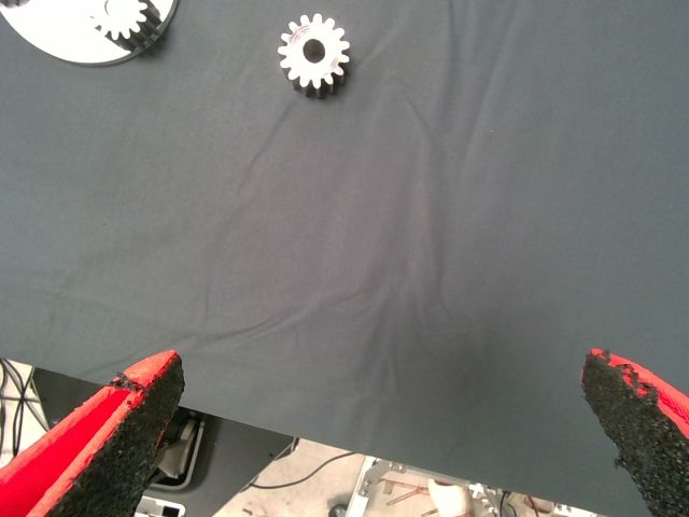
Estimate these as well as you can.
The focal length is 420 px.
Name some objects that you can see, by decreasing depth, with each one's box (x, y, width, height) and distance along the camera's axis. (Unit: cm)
white round plate: [0, 0, 178, 65]; 30.9 cm
silver metal gear: [278, 13, 72, 84]; 30.7 cm

